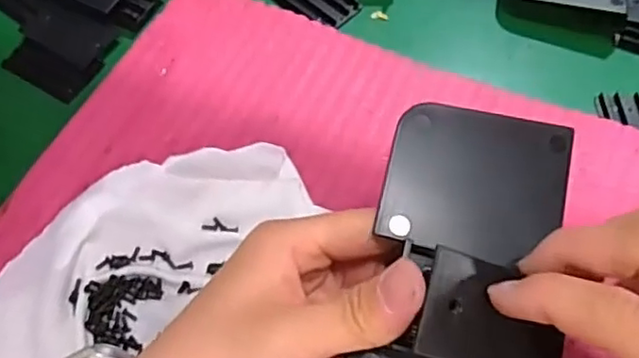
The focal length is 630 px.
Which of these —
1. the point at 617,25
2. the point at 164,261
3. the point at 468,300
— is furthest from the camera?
the point at 617,25

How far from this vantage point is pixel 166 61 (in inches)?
14.77

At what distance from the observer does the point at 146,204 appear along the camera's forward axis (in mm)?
321

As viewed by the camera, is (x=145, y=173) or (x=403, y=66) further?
(x=403, y=66)

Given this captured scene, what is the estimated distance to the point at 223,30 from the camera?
0.39 meters

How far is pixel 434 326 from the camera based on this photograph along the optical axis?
0.681 feet

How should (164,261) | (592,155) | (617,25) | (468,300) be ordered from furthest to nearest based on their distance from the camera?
(617,25), (592,155), (164,261), (468,300)

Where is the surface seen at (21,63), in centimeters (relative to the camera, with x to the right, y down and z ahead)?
(-18.5, -7.2, 38.1)

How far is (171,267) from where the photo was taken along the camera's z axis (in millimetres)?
312

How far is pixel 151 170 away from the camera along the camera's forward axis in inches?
12.85

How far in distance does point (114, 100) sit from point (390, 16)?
0.18m

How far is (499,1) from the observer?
0.41 meters

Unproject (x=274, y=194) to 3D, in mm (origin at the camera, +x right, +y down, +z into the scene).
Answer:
(-24, 8, 322)

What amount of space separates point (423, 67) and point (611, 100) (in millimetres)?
112

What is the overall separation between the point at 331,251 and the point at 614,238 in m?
0.10

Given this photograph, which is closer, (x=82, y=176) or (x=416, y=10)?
(x=82, y=176)

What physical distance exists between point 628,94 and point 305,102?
0.632ft

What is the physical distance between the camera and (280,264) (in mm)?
238

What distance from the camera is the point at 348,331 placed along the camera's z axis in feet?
0.70

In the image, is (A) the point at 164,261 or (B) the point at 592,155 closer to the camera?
(A) the point at 164,261

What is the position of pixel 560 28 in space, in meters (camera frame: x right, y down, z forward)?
(0.153, -0.096, 0.400)

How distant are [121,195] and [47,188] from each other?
45 mm

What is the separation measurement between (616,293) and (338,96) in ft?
0.70
